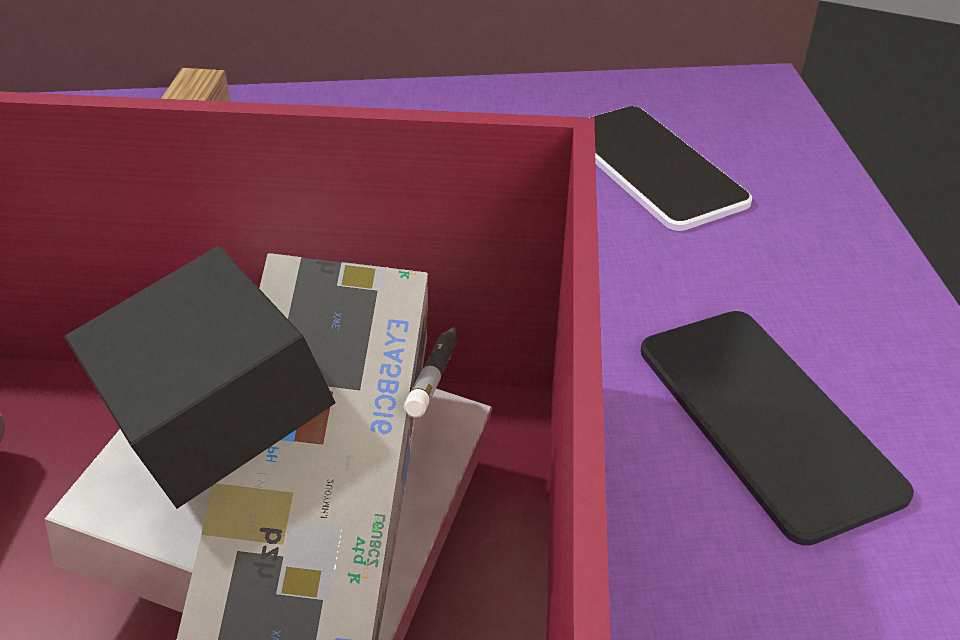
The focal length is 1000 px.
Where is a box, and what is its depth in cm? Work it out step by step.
Position in the image: (201, 373)
Opposite edges: (117, 424), (283, 314)
Size in the image = sqrt((283 - 117)^2 + (424 - 314)^2) = 199 px
Physical size ≈ 6.9 cm
Distance from the camera = focal length * physical size / size in the image = 1000 * 6.9 / 199 = 34.7 cm
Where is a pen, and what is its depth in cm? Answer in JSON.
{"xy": [430, 374], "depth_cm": 40.5}
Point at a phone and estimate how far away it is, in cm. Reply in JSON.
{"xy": [664, 171], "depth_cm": 71.7}
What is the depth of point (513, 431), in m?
0.54
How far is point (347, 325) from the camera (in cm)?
40.4
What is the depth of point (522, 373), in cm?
55.5
